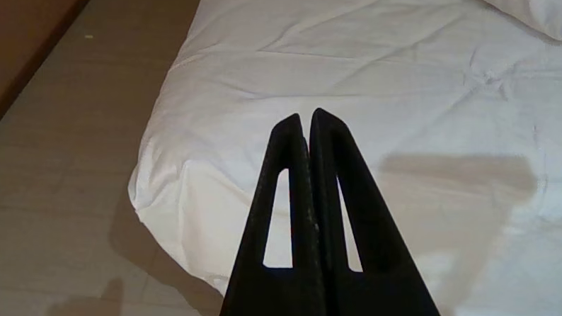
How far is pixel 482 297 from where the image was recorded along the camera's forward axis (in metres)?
0.43

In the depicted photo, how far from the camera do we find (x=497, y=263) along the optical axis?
432 mm

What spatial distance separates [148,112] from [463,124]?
36.57 inches

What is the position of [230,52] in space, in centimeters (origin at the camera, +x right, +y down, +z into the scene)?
(-5.8, -12.3, 53.0)

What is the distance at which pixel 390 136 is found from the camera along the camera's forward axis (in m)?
0.45

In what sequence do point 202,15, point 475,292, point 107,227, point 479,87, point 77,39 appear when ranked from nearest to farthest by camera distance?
point 475,292, point 479,87, point 202,15, point 107,227, point 77,39

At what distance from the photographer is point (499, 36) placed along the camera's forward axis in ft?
1.84

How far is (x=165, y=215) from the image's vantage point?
476 millimetres

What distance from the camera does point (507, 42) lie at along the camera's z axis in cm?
55.2

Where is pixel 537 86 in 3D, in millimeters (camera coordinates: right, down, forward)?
(275, -77, 494)

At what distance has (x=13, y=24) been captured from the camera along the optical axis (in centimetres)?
125.3

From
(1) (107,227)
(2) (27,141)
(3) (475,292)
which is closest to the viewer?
(3) (475,292)

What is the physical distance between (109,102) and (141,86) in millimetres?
101

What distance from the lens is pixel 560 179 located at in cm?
43.3

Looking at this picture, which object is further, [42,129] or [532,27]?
[42,129]

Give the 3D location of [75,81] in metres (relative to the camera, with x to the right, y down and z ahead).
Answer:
(-0.589, -0.219, 1.293)

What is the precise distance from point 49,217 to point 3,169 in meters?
0.21

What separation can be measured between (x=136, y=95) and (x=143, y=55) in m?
0.17

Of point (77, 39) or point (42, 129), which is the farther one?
point (77, 39)

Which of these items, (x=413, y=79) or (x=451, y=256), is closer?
(x=451, y=256)

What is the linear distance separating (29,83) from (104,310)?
76.2 centimetres

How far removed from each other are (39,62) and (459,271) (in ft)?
4.46

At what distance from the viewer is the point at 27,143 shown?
3.779ft
